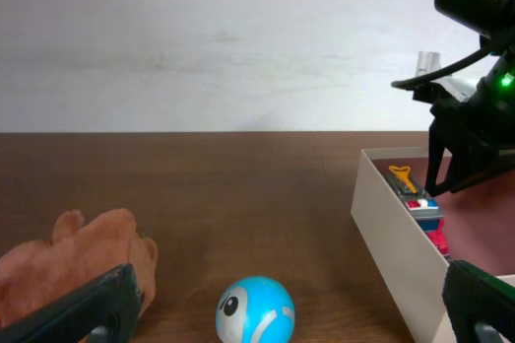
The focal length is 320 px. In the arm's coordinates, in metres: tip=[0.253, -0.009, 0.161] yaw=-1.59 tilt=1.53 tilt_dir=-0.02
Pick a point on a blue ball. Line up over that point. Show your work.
Blue ball: pixel (256, 307)
Spot straight below the gripper: below the picture
Error right in the picture ≈ -0.021 m
Error up in the picture ≈ 0.080 m
Picture right, in the arm's axes = (cos(yaw), sin(yaw)) = (cos(-1.59), sin(-1.59)) = (-0.019, -1.000)
Picture up, in the arm's axes = (-sin(yaw), cos(yaw)) = (1.000, -0.019)
Move = error right × picture right + error up × picture up = -0.021 × (-0.019, -1.000) + 0.080 × (1.000, -0.019) = (0.080, 0.019) m
Target = tip + move = (0.253, -0.009) + (0.080, 0.019) = (0.333, 0.010) m
Length of the move = √(0.080² + 0.019²) = 0.082 m
Lined up before moving (within 0.02 m)? 0.082 ≥ 0.02, so no
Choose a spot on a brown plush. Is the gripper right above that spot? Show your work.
Brown plush: pixel (45, 268)
Spot straight below the gripper: below the picture
Error right in the picture ≈ -0.171 m
Error up in the picture ≈ 0.094 m
Picture right, in the arm's axes = (cos(yaw), sin(yaw)) = (cos(-1.59), sin(-1.59)) = (-0.019, -1.000)
Picture up, in the arm's axes = (-sin(yaw), cos(yaw)) = (1.000, -0.019)
Move = error right × picture right + error up × picture up = -0.171 × (-0.019, -1.000) + 0.094 × (1.000, -0.019) = (0.097, 0.169) m
Target = tip + move = (0.253, -0.009) + (0.097, 0.169) = (0.350, 0.160) m
Length of the move = √(0.097² + 0.169²) = 0.195 m
Lined up (within 0.02 m)? 0.195 ≥ 0.02, so no
